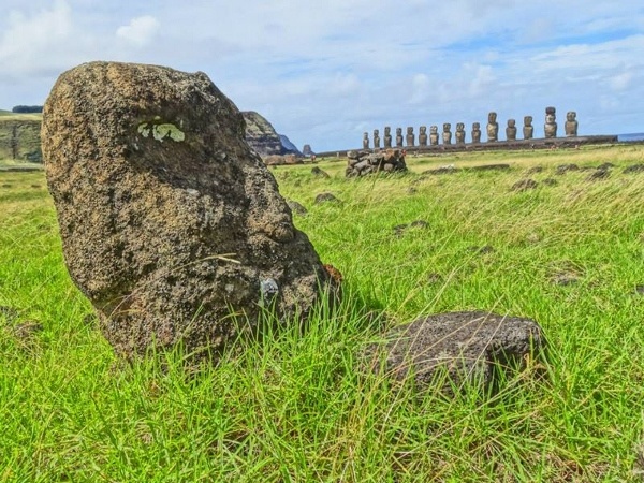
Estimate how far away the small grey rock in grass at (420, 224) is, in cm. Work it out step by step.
Edges: (410, 223), (429, 224)
Physical span ≈ 22.4 cm
Apparent span = √((429 - 410)² + (224 - 223)²) = 19 px
Focal length ≈ 760 px
Distance = focal length × physical span / apparent span = 760 × 22.4 / 19 = 896.0 cm
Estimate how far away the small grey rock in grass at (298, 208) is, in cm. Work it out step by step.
Edges: (286, 200), (305, 214)
Physical span ≈ 36.6 cm
Apparent span = √((305 - 286)² + (214 - 200)²) = 24 px
Distance = focal length × physical span / apparent span = 760 × 36.6 / 24 = 1159.0 cm
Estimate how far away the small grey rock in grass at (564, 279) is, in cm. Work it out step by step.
Edges: (552, 280), (579, 277)
Physical span ≈ 20.5 cm
Apparent span = √((579 - 552)² + (280 - 277)²) = 27 px
Distance = focal length × physical span / apparent span = 760 × 20.5 / 27 = 577.0 cm
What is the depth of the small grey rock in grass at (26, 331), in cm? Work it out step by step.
Edges: (14, 329), (42, 329)
Physical span ≈ 18.3 cm
Apparent span = 42 - 14 = 28 px
Distance = focal length × physical span / apparent span = 760 × 18.3 / 28 = 496.7 cm
